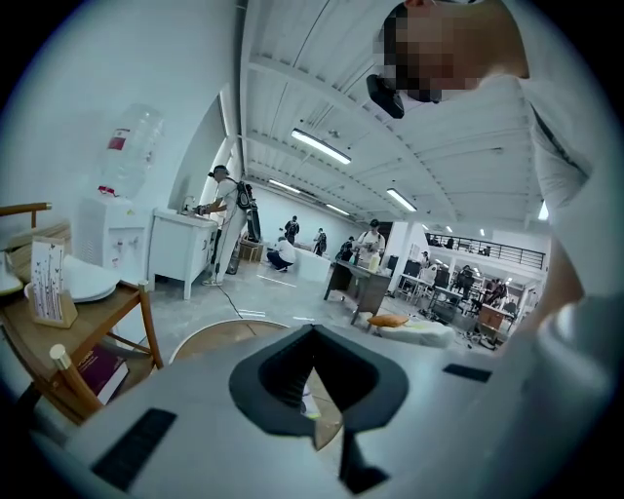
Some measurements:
### depth from camera for pixel (322, 277)
3.81 m

### Give the depth of pixel (377, 304) relative to the camera.
1.97 m

### What's the extra depth of pixel (236, 225) beyond pixel (195, 251)?
0.55 m

### Tell me how far into the scene pixel (184, 343) sits, measured from the camera.
0.38 m

### Give the depth of pixel (369, 167) relative to the camera.
3.11 m

